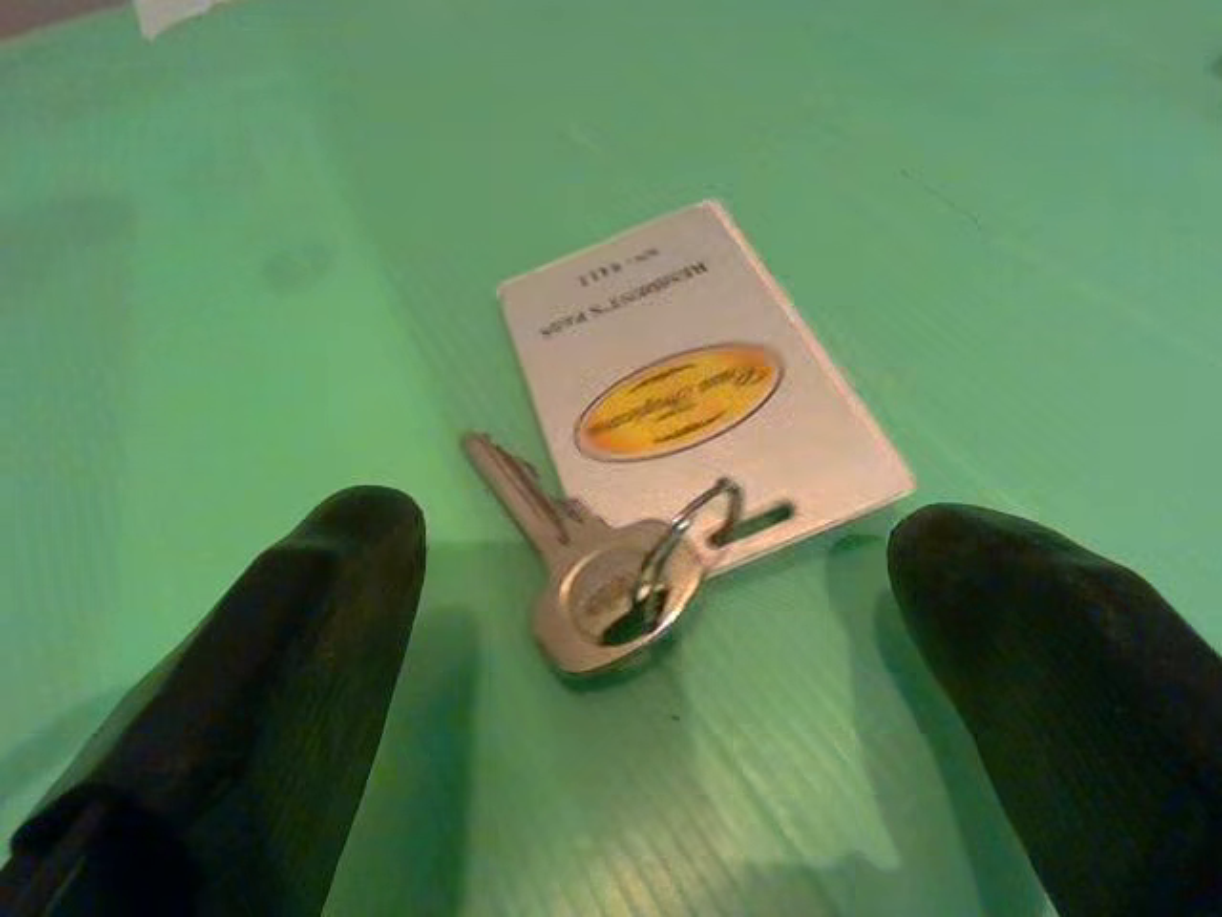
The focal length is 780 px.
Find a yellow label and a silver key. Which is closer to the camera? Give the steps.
Yellow label: pixel (694, 396), depth ≈ 13.8 cm
Silver key: pixel (592, 558), depth ≈ 11.6 cm
Comparison: 11.6 < 13.8
Closer: silver key
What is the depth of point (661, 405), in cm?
13.8
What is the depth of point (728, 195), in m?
0.201
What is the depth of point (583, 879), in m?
0.101
